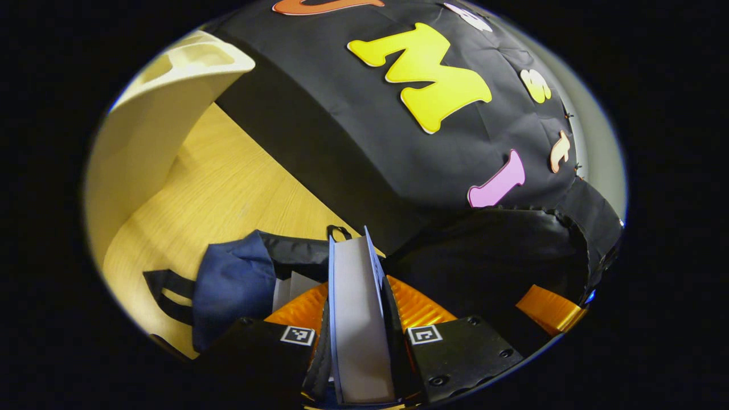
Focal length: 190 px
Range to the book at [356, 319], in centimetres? 9.5 centimeters.
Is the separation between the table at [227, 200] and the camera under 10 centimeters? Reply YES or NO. NO.
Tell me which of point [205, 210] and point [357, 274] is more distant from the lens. Point [205, 210].
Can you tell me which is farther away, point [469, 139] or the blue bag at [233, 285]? Point [469, 139].
